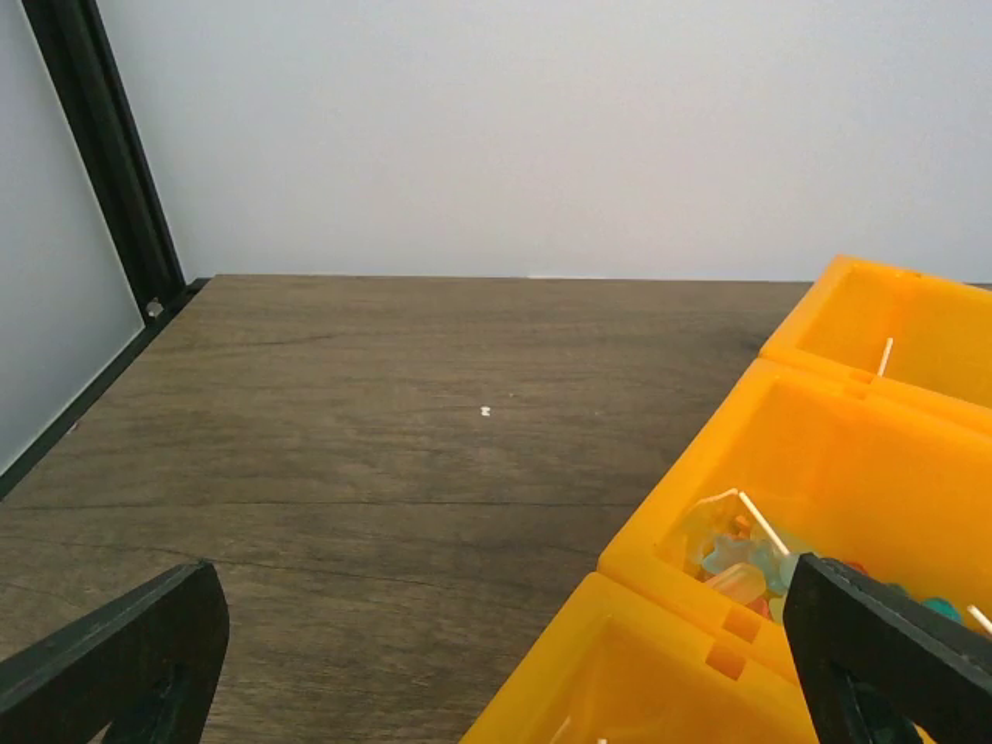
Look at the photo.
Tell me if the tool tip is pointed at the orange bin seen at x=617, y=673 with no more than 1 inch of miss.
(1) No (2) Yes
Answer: 1
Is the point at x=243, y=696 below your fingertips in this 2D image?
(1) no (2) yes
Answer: 2
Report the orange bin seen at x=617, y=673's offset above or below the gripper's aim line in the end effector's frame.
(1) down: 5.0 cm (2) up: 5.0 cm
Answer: 1
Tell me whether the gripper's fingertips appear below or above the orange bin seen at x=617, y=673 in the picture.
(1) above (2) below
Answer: 1
